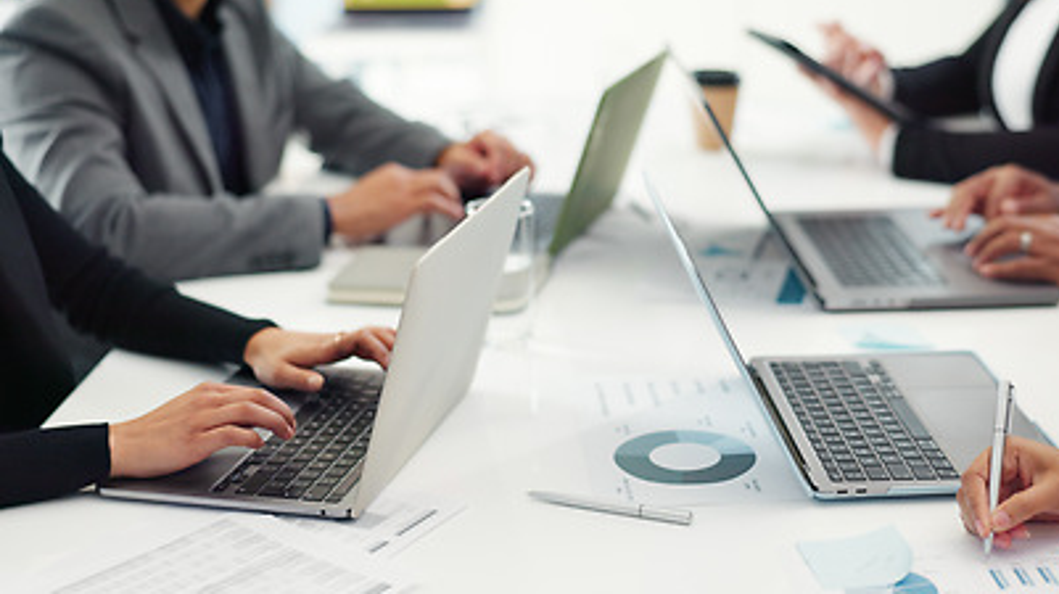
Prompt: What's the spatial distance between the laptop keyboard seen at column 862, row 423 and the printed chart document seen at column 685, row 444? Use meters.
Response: 0.14 metres

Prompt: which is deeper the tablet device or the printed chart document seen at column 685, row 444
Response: the tablet device

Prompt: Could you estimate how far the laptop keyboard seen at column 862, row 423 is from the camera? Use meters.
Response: 1.48 metres

